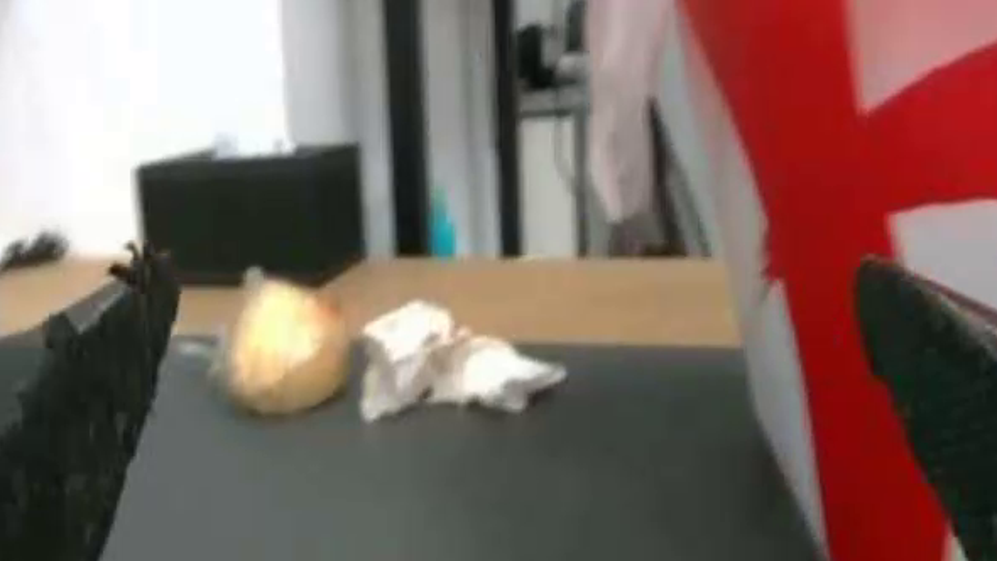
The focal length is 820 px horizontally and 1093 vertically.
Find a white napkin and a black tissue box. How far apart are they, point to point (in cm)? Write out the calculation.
White napkin: pixel (423, 359), depth ≈ 48.7 cm
Black tissue box: pixel (283, 215), depth ≈ 79.3 cm
Difference in the image plane ≈ 16.8 cm
Depth difference = 79.3 - 48.7 = 30.6 cm
Straight-line distance = √(difference in the image plane² + depth difference²) = √(16.8² + 30.6²) = 34.9 cm
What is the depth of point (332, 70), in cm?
101.7
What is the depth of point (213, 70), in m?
0.933
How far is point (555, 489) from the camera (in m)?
0.405
